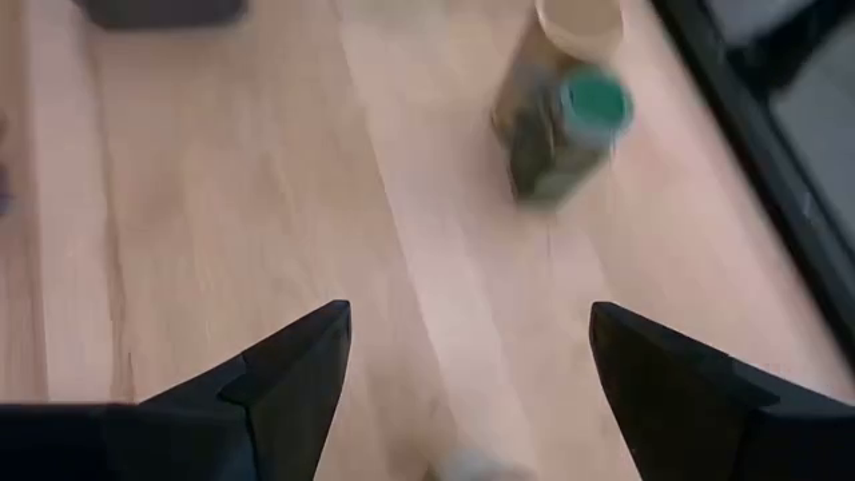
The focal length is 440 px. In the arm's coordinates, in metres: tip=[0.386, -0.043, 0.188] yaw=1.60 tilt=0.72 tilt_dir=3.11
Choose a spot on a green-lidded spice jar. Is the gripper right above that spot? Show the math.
Green-lidded spice jar: pixel (575, 120)
Spot straight below the gripper: (427, 370)
Error right in the picture: about 0.075 m
Error up in the picture: about 0.126 m
Picture right, in the arm's axes = (cos(yaw), sin(yaw)) = (cos(1.60), sin(1.60)) = (-0.029, 1.000)
Picture up, in the arm's axes = (-sin(yaw), cos(yaw)) = (-1.000, -0.029)
Move = error right * picture right + error up * picture up = 0.075 * (-0.029, 1.000) + 0.126 * (-1.000, -0.029) = (-0.128, 0.071) m
New position = tip + move = (0.386, -0.043) + (-0.128, 0.071) = (0.258, 0.028) m
Length of the move = sqrt((-0.128)^2 + 0.071^2) = 0.146 m
Lined up (within 0.02 m)? 0.146 >= 0.02, so no
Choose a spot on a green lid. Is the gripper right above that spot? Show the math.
Green lid: pixel (595, 95)
Spot straight below the gripper: (427, 370)
Error right in the picture: about 0.087 m
Error up in the picture: about 0.143 m
Picture right, in the arm's axes = (cos(yaw), sin(yaw)) = (cos(1.60), sin(1.60)) = (-0.029, 1.000)
Picture up, in the arm's axes = (-sin(yaw), cos(yaw)) = (-1.000, -0.029)
Move = error right * picture right + error up * picture up = 0.087 * (-0.029, 1.000) + 0.143 * (-1.000, -0.029) = (-0.146, 0.083) m
New position = tip + move = (0.386, -0.043) + (-0.146, 0.083) = (0.240, 0.040) m
Length of the move = sqrt((-0.146)^2 + 0.083^2) = 0.168 m
Lined up (within 0.02 m)? 0.168 >= 0.02, so no
